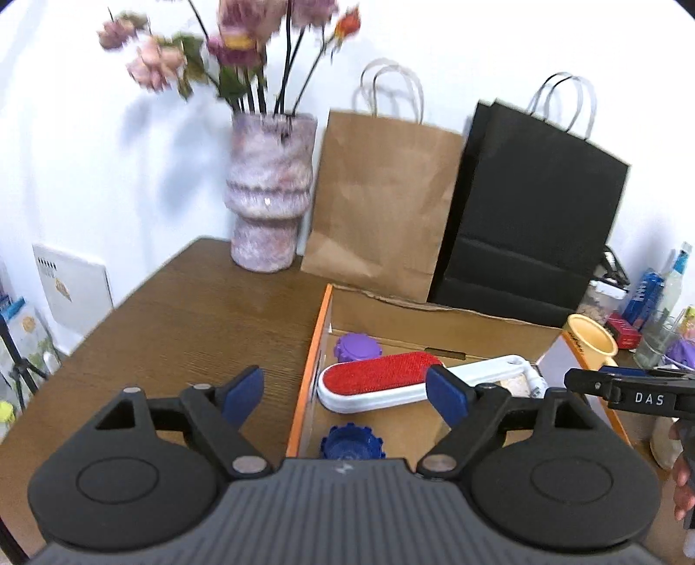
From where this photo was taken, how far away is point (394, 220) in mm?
468 mm
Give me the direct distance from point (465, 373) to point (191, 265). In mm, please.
428 mm
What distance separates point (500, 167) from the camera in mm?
376 mm
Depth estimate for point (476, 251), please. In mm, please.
436 mm
